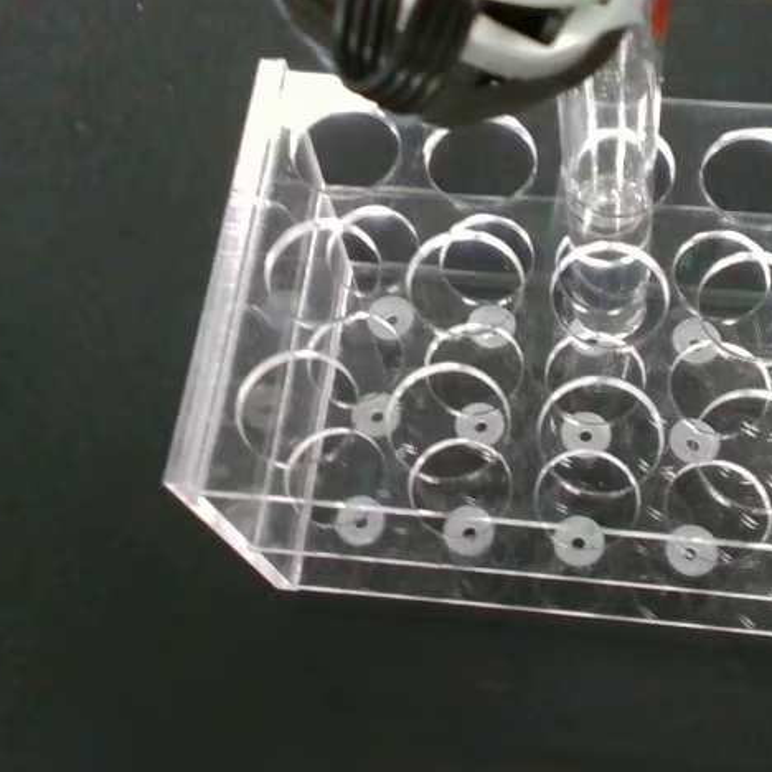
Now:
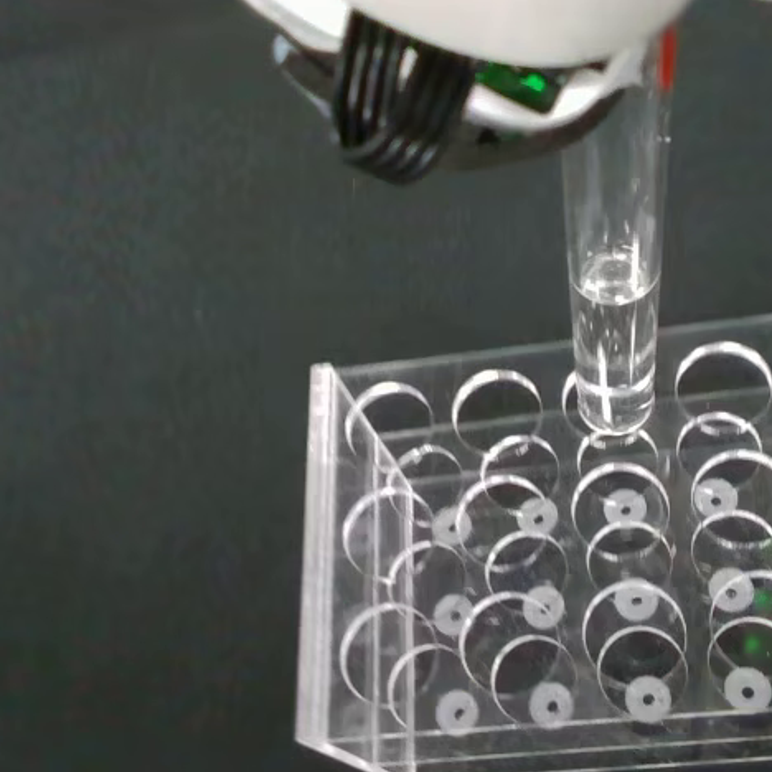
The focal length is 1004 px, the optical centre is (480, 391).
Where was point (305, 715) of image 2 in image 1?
[182, 459]
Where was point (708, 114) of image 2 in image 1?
out of view
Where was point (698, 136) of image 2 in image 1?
out of view
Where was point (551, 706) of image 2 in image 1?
[468, 532]
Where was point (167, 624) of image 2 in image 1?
[49, 362]
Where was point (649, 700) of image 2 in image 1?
[579, 544]
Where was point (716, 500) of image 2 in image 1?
[700, 343]
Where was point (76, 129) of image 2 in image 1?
out of view
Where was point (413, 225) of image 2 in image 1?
out of view
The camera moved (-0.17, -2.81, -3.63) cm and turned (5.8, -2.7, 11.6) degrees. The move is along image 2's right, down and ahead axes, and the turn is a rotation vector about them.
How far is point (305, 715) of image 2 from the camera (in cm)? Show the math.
Match in image 1: (182, 459)
Lens distortion: small
Corrected for the turn = (182, 459) rotated by (-5.8, 2.7, -11.6) degrees = (258, 614)
Shift in y = 614 - 715 = -101 px
Pixels from centre = 614 - 391 = 223 px
Depth = (focal length * move down - pixels from centre * move ahead) / shift = (1004 * (-2.81) - 223 * (-3.63)) / (-101) = (-2821.24 - (-809.49)) / (-101) = -2011.75 / (-101) = 19.9 cm
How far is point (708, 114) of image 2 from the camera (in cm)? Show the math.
Match in image 1: out of view, so can't triangulate
Depth ≈ 33.3 cm
